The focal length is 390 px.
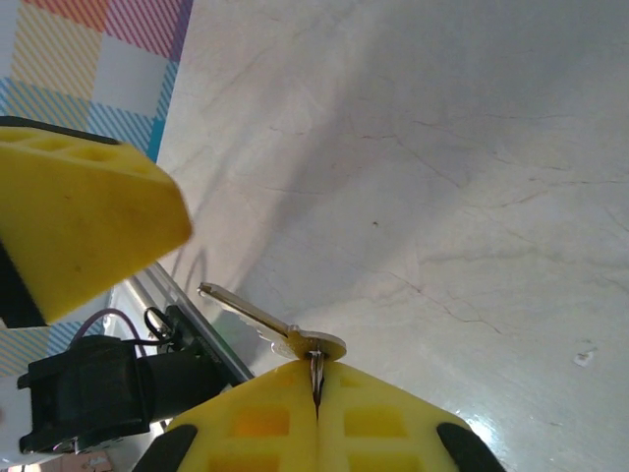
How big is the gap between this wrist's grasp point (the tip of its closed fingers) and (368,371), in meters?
0.182

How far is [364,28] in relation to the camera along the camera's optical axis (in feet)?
0.924

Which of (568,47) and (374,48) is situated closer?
(568,47)

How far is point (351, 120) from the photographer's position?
0.936 ft

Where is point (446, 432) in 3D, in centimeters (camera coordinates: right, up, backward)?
(2.2, -3.1, -6.1)

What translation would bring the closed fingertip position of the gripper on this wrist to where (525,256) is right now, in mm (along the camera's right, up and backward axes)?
(109, 25, -105)

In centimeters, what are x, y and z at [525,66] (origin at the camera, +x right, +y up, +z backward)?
(11.4, 9.1, -20.2)

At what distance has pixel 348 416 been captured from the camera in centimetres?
6.8

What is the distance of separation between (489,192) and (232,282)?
25.4 cm

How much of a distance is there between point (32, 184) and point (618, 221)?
21.7cm

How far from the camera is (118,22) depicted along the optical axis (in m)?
0.497

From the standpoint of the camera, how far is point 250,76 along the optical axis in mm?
381

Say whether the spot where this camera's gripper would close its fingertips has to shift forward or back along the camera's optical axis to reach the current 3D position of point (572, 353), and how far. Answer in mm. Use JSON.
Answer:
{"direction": "forward", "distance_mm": 88}

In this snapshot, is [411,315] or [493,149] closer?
[493,149]

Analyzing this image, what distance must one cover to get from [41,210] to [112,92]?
0.525 metres

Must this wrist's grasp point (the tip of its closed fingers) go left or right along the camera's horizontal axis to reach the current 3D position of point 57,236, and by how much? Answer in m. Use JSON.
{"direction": "left", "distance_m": 0.058}

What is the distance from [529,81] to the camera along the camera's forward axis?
0.201 m

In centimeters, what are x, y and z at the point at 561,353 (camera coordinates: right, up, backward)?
(12.1, -5.6, -18.3)

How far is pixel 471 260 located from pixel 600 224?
6.2 centimetres

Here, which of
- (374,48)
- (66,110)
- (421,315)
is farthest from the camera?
(66,110)

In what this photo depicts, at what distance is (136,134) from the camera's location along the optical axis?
0.565 metres

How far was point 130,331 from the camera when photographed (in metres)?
0.588

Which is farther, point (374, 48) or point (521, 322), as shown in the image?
point (374, 48)

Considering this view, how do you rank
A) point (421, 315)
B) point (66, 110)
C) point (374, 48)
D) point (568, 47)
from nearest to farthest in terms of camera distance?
point (568, 47) < point (421, 315) < point (374, 48) < point (66, 110)

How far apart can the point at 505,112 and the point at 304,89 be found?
0.559 ft

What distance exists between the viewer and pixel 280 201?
33.7cm

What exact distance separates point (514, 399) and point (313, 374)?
0.542ft
